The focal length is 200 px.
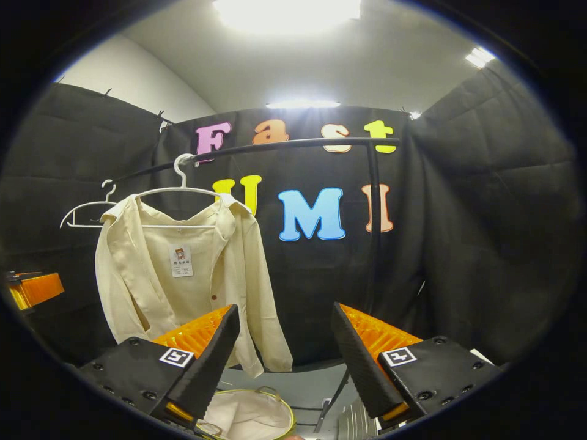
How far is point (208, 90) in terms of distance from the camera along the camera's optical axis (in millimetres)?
1737

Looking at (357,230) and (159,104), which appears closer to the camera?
(357,230)

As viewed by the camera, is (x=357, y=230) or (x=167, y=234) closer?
(x=167, y=234)

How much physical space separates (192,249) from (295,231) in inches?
25.80

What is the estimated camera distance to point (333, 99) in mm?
2142

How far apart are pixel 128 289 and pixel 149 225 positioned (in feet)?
0.618

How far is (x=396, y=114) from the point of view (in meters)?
1.047

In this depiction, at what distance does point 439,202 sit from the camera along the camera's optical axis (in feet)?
2.685

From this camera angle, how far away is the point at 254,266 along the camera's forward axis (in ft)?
1.625

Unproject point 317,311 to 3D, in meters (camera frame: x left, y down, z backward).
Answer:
(-0.141, 0.591, -0.993)

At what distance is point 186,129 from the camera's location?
1126 millimetres

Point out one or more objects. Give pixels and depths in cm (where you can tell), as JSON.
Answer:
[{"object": "hamper", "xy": [251, 414]}, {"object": "shirt", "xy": [180, 275], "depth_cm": 39.9}]

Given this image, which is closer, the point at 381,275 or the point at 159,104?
the point at 381,275

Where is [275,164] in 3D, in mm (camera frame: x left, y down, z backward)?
(101, -357, -1068)

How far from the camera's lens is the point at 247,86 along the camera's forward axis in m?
1.806

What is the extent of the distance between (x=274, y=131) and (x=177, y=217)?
849mm

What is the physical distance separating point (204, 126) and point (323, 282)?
138.0 centimetres

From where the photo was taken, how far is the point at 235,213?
17.89 inches
